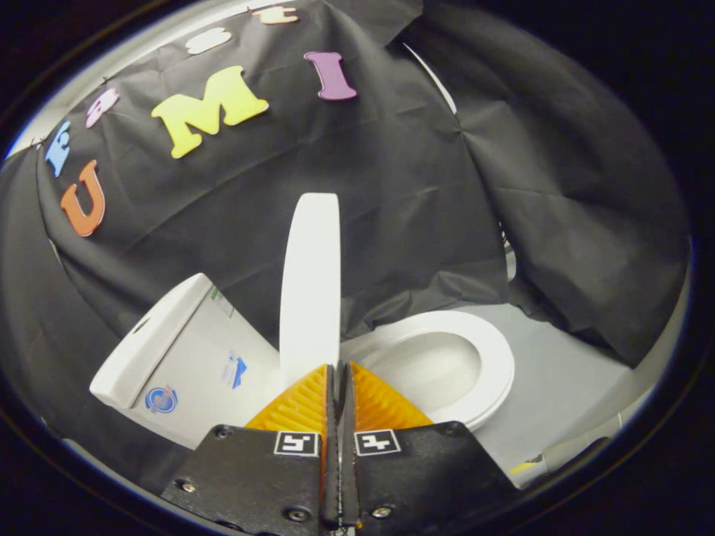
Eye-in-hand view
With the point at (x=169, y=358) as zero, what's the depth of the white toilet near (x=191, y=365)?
around 0.035 metres
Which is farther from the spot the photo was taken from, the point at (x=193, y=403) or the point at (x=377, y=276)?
the point at (x=377, y=276)
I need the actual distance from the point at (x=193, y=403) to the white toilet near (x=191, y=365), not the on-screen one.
around 0.070 metres
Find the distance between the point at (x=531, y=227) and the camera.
around 0.717 metres
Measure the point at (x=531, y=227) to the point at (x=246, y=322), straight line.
around 0.999 metres
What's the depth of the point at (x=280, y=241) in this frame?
around 0.907 metres
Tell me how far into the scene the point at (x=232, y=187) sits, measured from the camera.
around 0.723 metres
